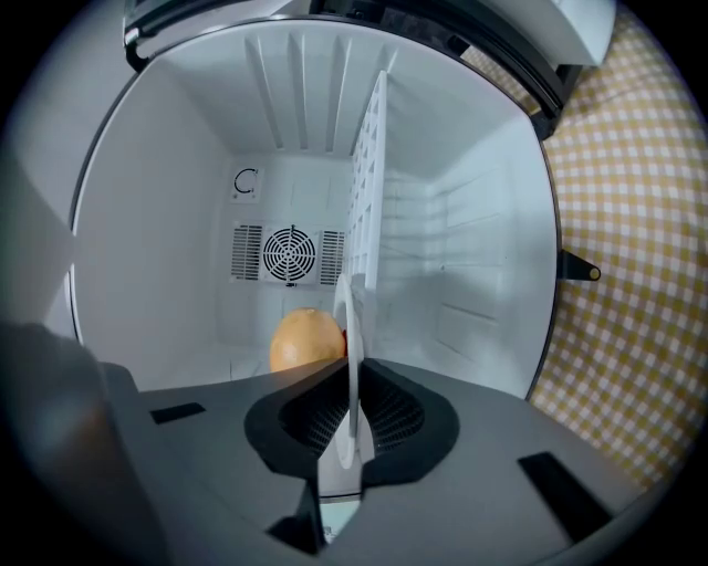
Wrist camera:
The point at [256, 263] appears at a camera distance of 242 mm.
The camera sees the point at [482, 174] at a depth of 177 mm.
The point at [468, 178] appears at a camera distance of 203 mm.
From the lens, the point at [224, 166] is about 194 mm away.
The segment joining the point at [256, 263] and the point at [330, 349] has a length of 202 mm.
